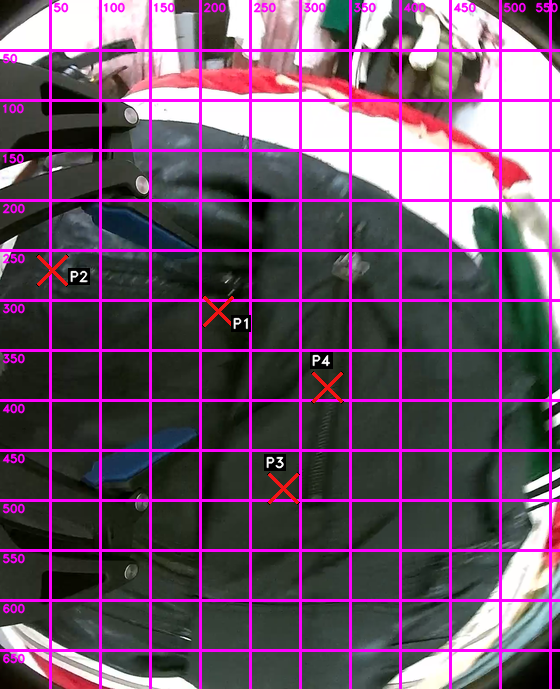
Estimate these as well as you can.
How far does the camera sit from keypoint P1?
Around 5.9 inches

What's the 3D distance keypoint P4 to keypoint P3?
Around 2.3 inches

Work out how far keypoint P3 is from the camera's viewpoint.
Around 4.7 inches

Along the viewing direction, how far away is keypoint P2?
Around 5.5 inches

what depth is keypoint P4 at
Around 5.3 inches

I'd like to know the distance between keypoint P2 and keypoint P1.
Around 5.3 inches

